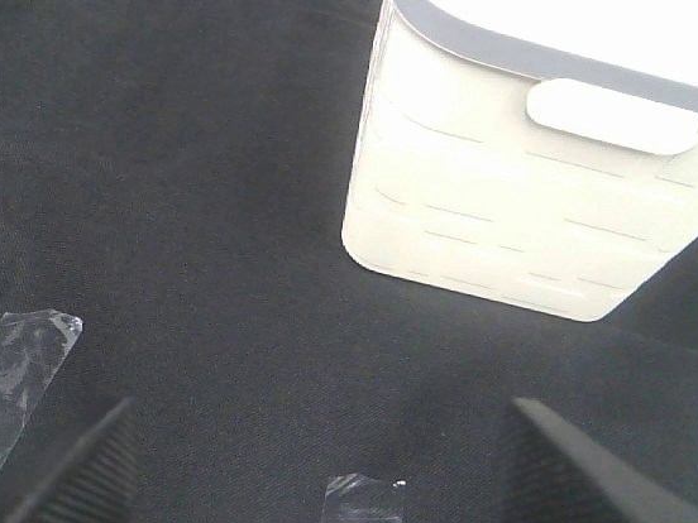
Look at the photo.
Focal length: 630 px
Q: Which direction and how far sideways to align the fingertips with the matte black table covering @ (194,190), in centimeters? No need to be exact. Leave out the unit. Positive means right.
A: -9
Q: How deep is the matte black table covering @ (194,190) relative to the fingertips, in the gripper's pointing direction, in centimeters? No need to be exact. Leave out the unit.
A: 37
